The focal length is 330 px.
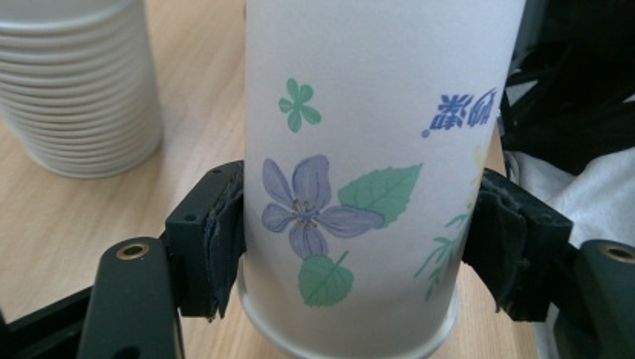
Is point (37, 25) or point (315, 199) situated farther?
point (37, 25)

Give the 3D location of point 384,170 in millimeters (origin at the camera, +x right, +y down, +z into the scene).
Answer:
(13, -2, 62)

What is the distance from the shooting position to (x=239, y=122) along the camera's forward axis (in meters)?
0.23

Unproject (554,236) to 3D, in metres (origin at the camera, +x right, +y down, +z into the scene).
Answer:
(0.050, 0.012, 0.069)

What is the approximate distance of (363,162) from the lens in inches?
2.44

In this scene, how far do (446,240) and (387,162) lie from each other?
25 mm

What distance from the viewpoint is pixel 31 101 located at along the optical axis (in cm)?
13.3

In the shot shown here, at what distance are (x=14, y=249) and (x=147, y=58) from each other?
11.0cm

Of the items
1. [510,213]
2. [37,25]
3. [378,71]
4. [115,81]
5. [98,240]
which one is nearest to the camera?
[378,71]

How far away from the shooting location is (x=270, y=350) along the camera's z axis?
0.537 feet

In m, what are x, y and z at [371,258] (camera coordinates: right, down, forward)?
(0.011, 0.017, 0.070)

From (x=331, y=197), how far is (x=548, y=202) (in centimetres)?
25.8

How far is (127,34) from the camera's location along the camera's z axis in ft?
0.44

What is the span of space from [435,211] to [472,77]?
27 millimetres

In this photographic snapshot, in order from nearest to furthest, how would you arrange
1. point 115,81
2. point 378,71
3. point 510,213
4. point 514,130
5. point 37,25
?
point 378,71
point 510,213
point 37,25
point 115,81
point 514,130

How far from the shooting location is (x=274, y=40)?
2.38 inches

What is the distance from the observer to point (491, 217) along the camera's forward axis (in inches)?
3.29

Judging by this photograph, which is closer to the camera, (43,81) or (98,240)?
(43,81)

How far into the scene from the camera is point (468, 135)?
0.207 feet

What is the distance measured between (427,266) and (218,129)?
0.596ft

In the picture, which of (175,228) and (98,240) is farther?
(98,240)

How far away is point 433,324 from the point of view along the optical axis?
86 mm

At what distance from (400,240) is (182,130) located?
18.4cm
